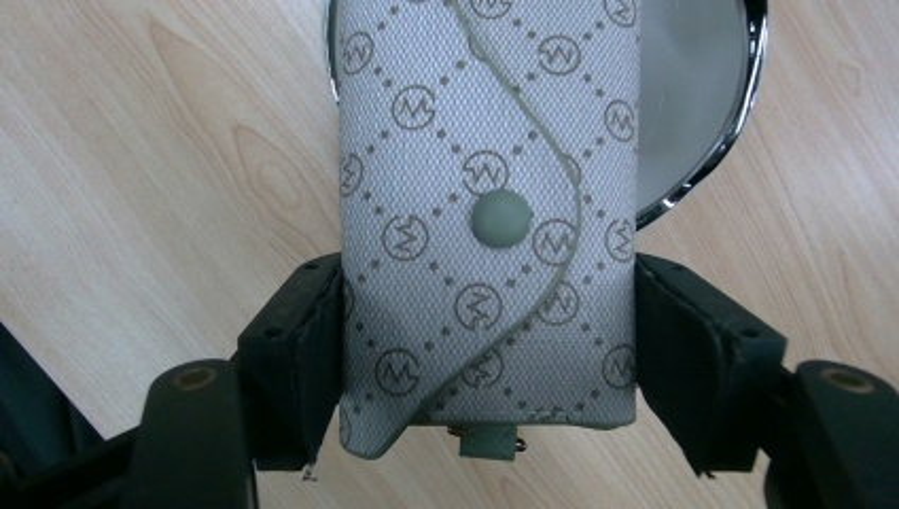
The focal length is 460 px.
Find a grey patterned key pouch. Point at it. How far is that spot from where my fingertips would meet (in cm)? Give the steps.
Where the fingertips would meet: pixel (485, 281), depth ≈ 11.2 cm
Grey patterned key pouch: pixel (488, 200), depth ≈ 8.3 cm
Forward = object depth − fingertip depth = 8.3 − 11.2 = -2.9 cm
Right of the fingertips ≈ -0.2 cm
Down from the fingertips ≈ -1.6 cm
Total distance = √(forward² + right² + down²) = √((-2.9)² + (-0.2)² + (-1.6)²) = 3.3 cm
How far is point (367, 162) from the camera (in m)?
0.085
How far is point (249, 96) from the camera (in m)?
0.210
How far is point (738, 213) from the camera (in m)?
0.248
